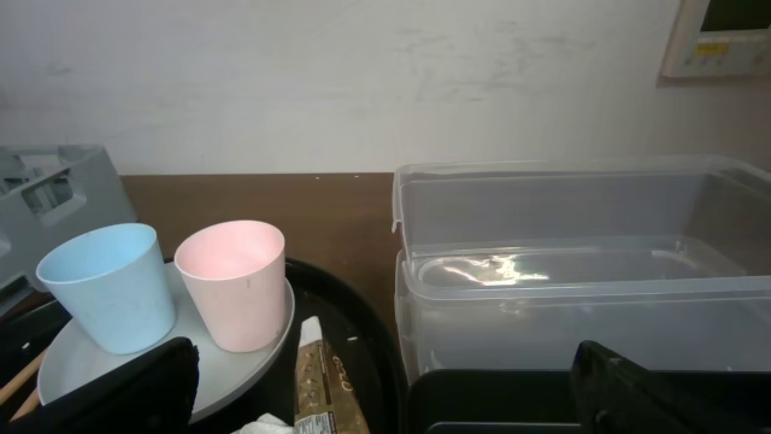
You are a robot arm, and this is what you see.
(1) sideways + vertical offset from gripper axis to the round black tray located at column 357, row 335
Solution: Left: 2.2 centimeters and down: 15.2 centimeters
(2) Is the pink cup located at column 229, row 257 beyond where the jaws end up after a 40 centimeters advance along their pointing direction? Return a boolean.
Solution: False
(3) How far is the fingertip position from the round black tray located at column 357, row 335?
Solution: 23.7 centimeters
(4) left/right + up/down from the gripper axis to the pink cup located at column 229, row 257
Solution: Left: 12.5 centimeters and down: 9.1 centimeters
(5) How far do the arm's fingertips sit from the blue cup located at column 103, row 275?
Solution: 25.4 centimeters
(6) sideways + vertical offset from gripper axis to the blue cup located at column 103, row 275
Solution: Left: 19.1 centimeters and down: 7.5 centimeters
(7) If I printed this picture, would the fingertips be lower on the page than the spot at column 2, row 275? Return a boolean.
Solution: True
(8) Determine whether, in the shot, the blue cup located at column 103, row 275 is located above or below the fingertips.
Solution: Above
